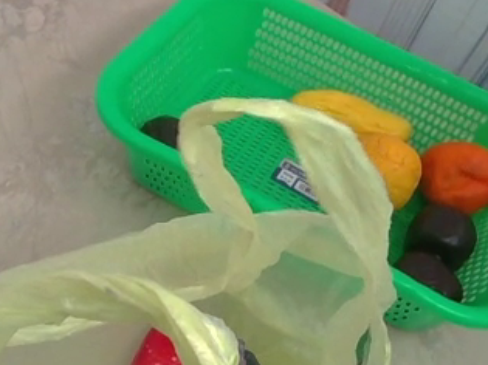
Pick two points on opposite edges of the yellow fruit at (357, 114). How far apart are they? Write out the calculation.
Actual size ≈ 10.8 cm
Edge pixels: (309, 91), (408, 139)
Size in pixels = √((408 - 309)² + (139 - 91)²) = 110 px
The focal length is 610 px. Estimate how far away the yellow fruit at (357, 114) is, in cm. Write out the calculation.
Depth = focal length × actual size / size in pixels = 610 × 10.8 / 110 = 59.9 cm
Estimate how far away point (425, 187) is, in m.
0.579
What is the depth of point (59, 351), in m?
0.437
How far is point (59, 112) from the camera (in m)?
0.587
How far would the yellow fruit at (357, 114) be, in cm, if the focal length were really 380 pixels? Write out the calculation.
Depth = focal length × actual size / size in pixels = 380 × 10.8 / 110 = 37.3 cm
